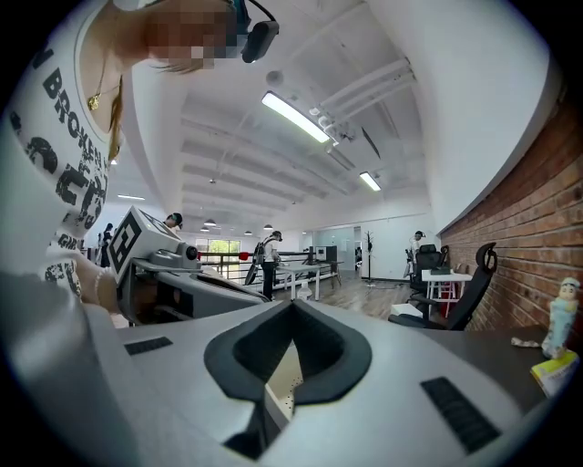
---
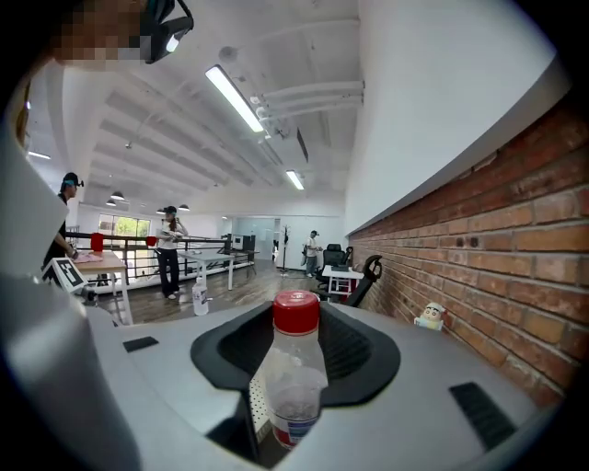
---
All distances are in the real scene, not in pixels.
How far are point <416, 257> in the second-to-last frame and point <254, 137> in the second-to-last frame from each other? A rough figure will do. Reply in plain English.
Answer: That's roughly 4.3 metres.
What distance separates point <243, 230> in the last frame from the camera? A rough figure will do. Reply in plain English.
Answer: Its depth is about 5.6 metres.
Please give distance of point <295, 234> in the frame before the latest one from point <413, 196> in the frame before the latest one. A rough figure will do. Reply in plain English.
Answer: Approximately 4.7 metres.
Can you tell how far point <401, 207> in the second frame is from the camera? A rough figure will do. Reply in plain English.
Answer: Depth: 0.8 metres.
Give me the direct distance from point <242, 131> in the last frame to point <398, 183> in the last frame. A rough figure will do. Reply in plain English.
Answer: Close to 3.3 metres.
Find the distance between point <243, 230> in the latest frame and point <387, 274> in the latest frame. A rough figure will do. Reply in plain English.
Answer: About 5.5 metres.
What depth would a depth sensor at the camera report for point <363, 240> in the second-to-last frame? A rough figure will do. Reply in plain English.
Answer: About 4.8 metres.
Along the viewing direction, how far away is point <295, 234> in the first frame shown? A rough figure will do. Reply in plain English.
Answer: 5.9 metres, roughly.
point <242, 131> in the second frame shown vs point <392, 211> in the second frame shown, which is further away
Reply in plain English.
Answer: Point <242, 131> in the second frame shown, it's more distant.
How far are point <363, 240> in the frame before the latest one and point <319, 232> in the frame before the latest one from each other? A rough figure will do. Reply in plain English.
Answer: Straight line: 1.9 metres.
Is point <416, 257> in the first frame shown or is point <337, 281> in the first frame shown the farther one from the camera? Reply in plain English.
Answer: My answer is point <337, 281> in the first frame shown.
